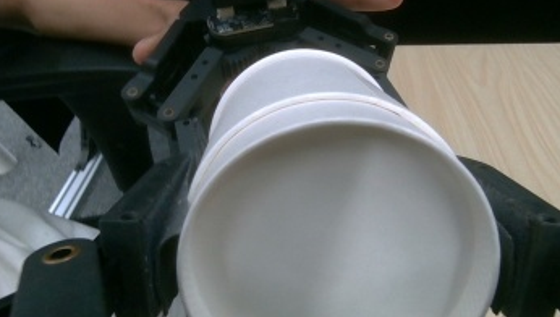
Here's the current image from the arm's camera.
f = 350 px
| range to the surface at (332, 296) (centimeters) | 7 |
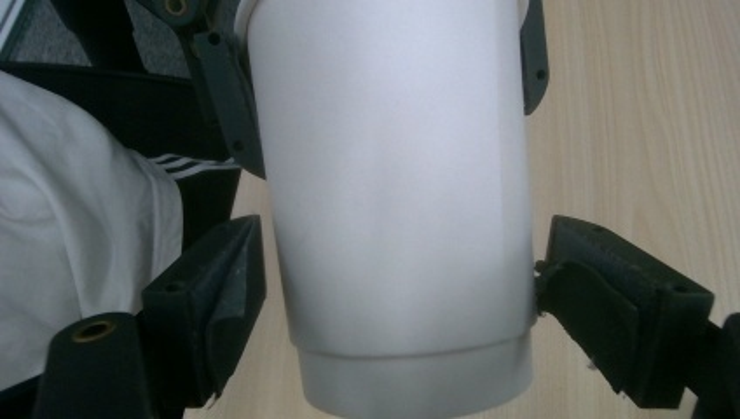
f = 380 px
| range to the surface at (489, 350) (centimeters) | 7 |
